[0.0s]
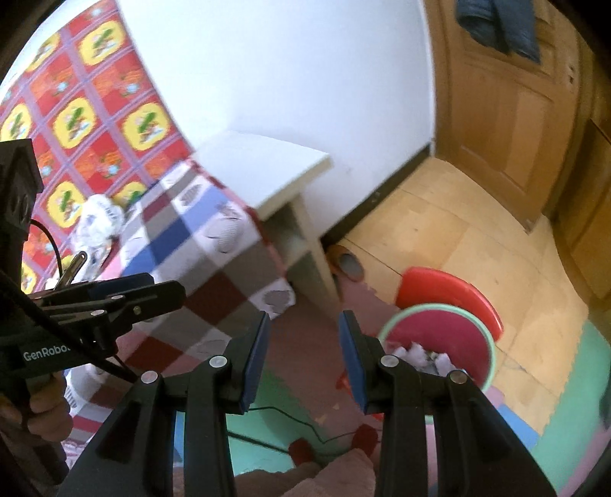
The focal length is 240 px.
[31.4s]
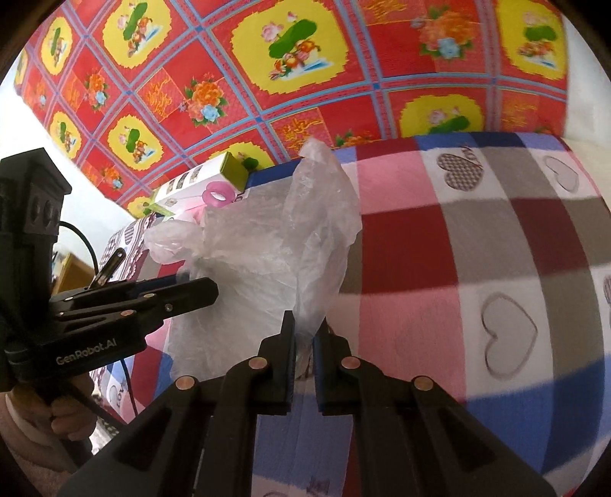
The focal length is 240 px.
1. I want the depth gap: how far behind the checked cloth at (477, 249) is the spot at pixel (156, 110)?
approximately 86 mm
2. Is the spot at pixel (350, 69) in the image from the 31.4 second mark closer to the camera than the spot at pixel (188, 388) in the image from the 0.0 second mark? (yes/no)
no
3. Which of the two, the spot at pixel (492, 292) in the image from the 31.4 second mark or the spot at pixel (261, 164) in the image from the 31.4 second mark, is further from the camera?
the spot at pixel (261, 164) in the image from the 31.4 second mark
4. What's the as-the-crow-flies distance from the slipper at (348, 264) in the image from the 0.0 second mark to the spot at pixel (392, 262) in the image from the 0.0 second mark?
approximately 209 mm
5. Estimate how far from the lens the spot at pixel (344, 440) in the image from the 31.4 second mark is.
approximately 117 mm
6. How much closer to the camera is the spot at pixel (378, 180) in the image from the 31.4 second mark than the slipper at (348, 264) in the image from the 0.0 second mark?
815 mm
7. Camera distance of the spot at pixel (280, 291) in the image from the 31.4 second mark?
approximately 142 mm
